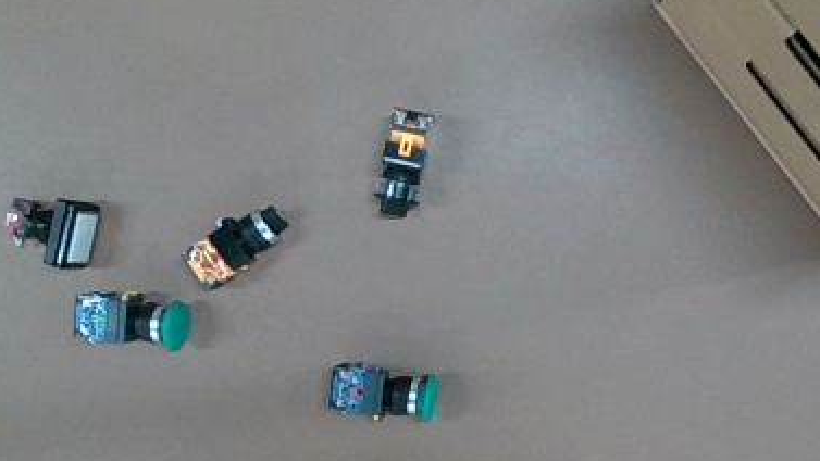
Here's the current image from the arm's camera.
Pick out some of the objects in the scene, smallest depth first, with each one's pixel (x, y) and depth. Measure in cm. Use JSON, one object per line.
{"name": "small toy figure", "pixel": [405, 146], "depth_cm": 60.3}
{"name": "small toy figure", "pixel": [68, 229], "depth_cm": 61.6}
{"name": "small toy figure", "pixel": [229, 251], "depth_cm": 62.3}
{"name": "small toy figure", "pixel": [101, 316], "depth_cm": 62.6}
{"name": "small toy figure", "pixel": [357, 388], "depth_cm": 63.4}

